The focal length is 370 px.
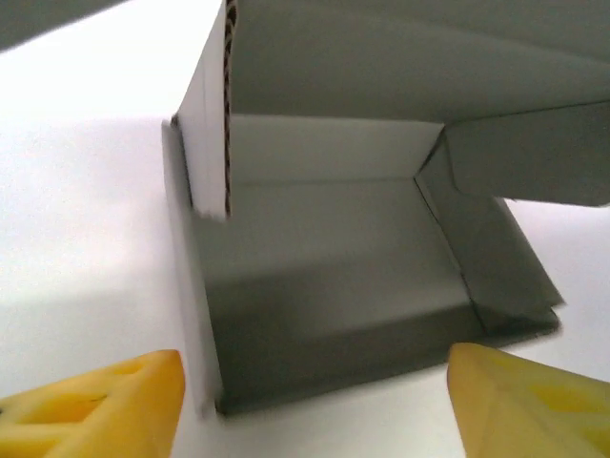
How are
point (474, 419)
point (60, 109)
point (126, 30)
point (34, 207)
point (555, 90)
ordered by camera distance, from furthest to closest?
point (126, 30) > point (60, 109) > point (34, 207) > point (555, 90) > point (474, 419)

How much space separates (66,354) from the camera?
0.132 m

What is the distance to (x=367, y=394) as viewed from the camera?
0.510 feet

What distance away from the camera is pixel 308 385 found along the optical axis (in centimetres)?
15.0

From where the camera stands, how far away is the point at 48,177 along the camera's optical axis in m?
0.164

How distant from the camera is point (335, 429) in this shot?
145 mm

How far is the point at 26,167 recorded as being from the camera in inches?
6.43

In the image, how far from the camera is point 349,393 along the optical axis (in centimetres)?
15.3

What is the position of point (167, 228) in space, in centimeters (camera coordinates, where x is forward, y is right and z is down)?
(16.8, -6.1, 0.0)

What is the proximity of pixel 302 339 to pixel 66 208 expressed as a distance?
0.381 ft

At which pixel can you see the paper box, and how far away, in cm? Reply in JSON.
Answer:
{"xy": [334, 258], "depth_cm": 18.6}

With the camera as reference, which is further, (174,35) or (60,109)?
(174,35)

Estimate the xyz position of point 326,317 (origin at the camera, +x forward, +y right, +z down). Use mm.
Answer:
(168, 11, 40)

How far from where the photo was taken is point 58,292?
14.1cm

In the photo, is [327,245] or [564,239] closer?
[327,245]

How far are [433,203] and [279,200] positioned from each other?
9.4cm

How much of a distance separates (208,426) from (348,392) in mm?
56

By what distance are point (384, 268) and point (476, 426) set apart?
0.115 meters
